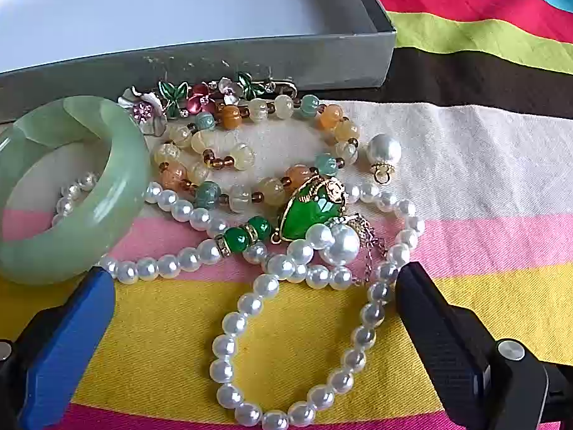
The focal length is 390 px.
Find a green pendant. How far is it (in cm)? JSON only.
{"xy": [318, 201], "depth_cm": 12.5}
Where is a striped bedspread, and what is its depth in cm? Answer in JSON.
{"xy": [569, 201], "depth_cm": 13.4}
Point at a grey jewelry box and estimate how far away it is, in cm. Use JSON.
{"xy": [192, 2], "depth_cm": 22.2}
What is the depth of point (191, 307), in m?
0.115
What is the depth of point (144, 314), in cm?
11.3
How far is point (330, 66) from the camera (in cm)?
16.2
